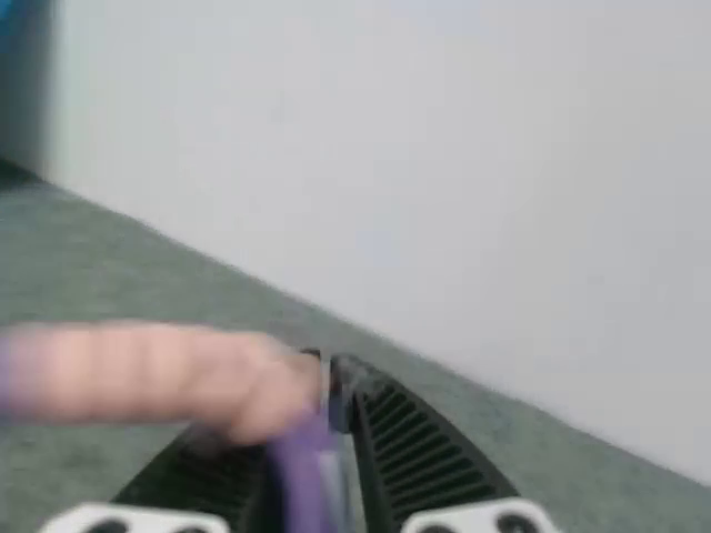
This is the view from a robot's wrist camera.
Query: Say the depth of the purple strap at (306, 479).
A) 52 millimetres B) 93 millimetres C) 166 millimetres D) 298 millimetres
Result: B) 93 millimetres
Query: Using depth, how far is the purple strap at (306, 479) from the spot at (622, 69)?
A) 327 millimetres B) 714 millimetres
Result: A) 327 millimetres
Query: What depth does the camera see the spot at (548, 341) at?
A) 282 millimetres B) 584 millimetres C) 406 millimetres D) 196 millimetres
Result: C) 406 millimetres
Query: Need depth of the spot at (198, 488) from the camera.
A) 358 millimetres B) 742 millimetres C) 172 millimetres D) 83 millimetres
Result: D) 83 millimetres
Query: Which of these is closer to the viewer: the spot at (106, 209) or the spot at (376, 146)?
A) the spot at (376, 146) B) the spot at (106, 209)
Result: A) the spot at (376, 146)
Query: If I'm looking through this camera, how far away is the spot at (621, 81)?
A) 524 millimetres B) 195 millimetres C) 119 millimetres D) 319 millimetres
Result: D) 319 millimetres
Query: Relative to the spot at (622, 69), how far back does the spot at (171, 157) sit?
A) 238 millimetres B) 118 millimetres C) 59 millimetres D) 29 millimetres
Result: B) 118 millimetres
